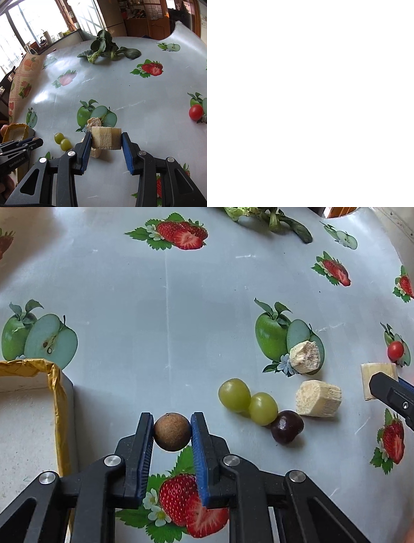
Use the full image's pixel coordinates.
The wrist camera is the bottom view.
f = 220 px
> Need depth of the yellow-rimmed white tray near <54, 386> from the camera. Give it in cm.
11.5 cm.
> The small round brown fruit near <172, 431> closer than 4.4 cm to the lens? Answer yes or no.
No.
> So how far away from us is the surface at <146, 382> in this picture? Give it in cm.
16.8 cm.
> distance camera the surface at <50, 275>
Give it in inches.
6.4 in.
